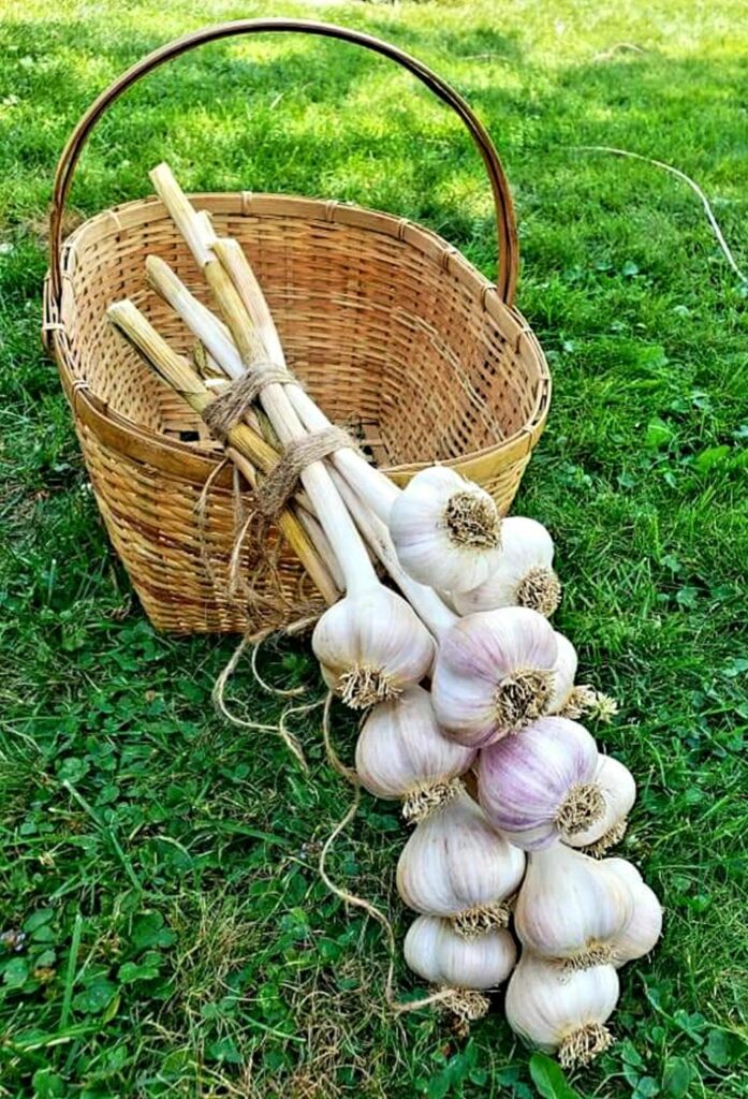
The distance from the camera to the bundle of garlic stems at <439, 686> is 81.6 centimetres.
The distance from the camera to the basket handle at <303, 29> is 100.3 centimetres.
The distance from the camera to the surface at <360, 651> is 83.4 centimetres.
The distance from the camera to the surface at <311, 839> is 94.7 centimetres.
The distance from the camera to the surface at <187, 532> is 96.3 centimetres.
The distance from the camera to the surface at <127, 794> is 95.7 centimetres.
